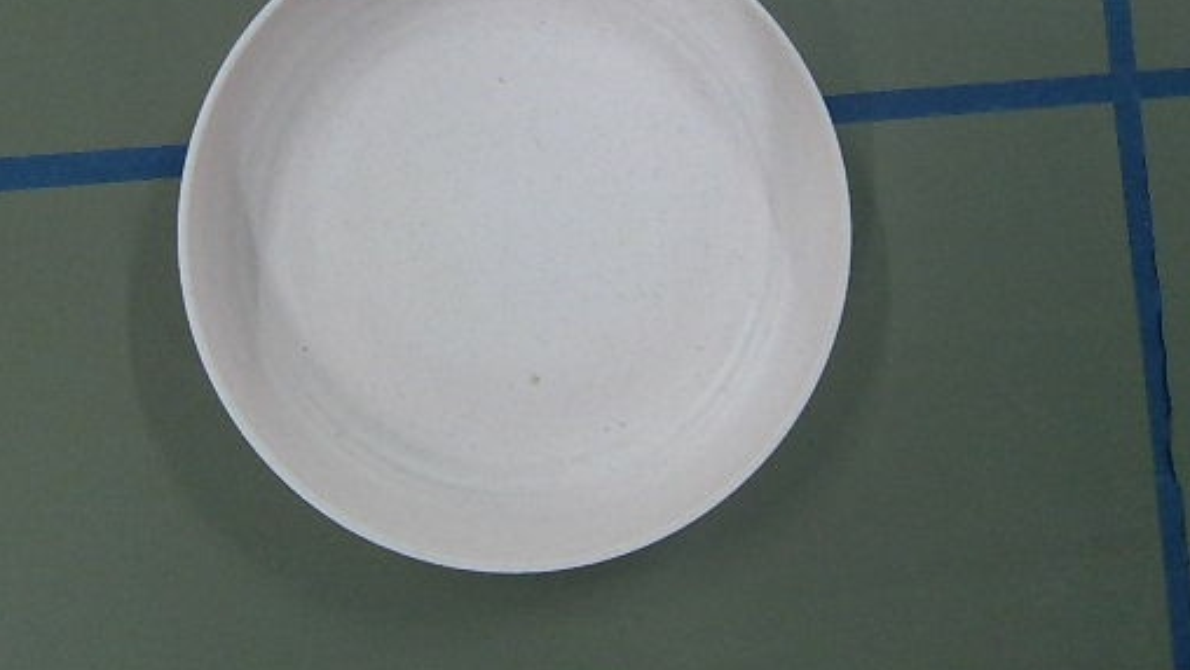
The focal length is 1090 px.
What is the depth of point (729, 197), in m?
0.356
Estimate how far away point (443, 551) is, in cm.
32.1
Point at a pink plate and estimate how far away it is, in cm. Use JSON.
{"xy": [511, 235], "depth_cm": 34.6}
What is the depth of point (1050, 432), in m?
0.375
